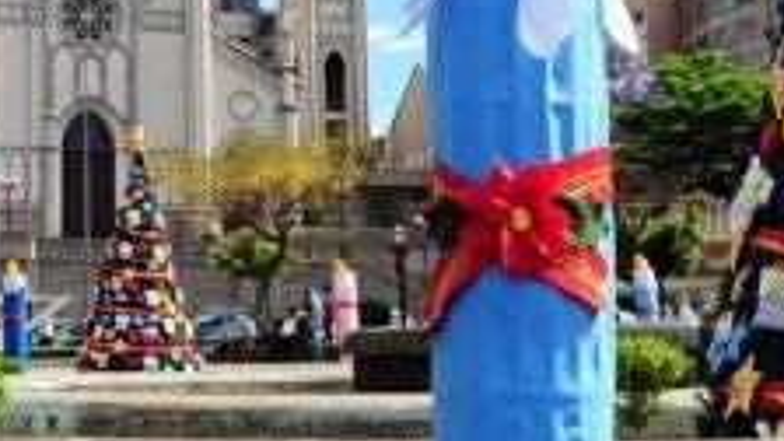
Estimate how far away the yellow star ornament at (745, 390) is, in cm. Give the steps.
Opposite edges: (752, 356), (735, 414)
Actual span: about 28.0 cm
Span in pixels = sqrt((752 - 735)^2 + (414 - 356)^2) = 60 px
Focal length: about 1560 px
Depth = focal length * actual span / span in pixels = 1560 * 28.0 / 60 = 728.0 cm
